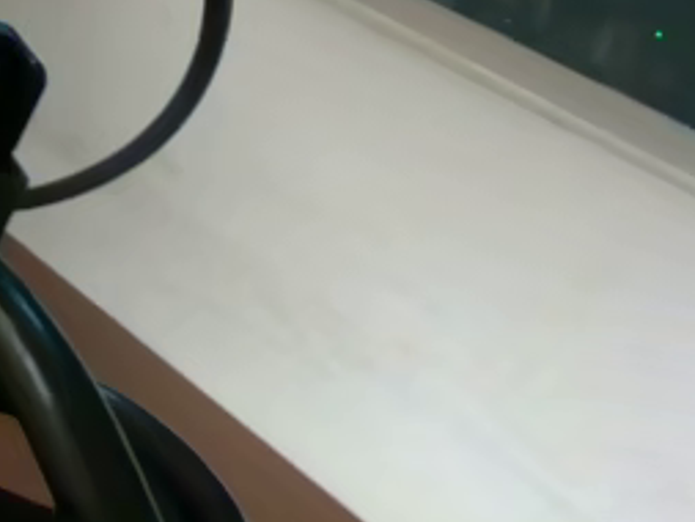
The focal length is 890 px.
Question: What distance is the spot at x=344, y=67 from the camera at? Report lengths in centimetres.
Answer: Roughly 69.0 cm.

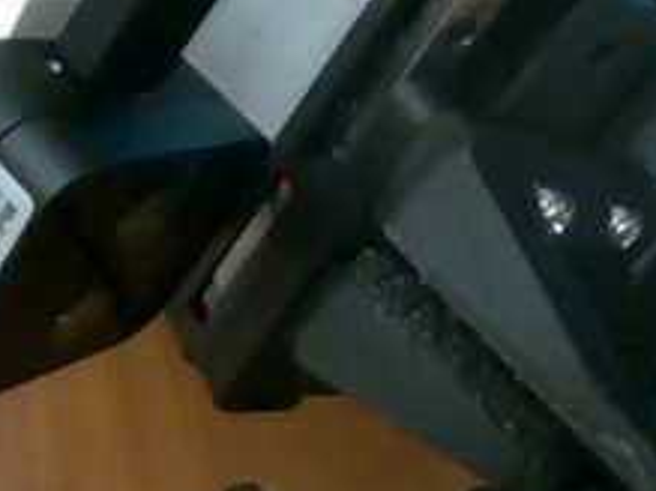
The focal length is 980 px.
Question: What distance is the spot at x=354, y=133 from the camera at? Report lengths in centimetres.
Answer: Roughly 16.0 cm.

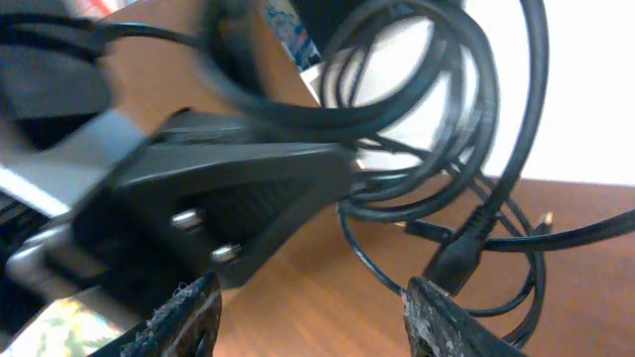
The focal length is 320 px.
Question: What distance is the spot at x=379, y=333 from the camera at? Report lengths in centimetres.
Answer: Roughly 57.0 cm.

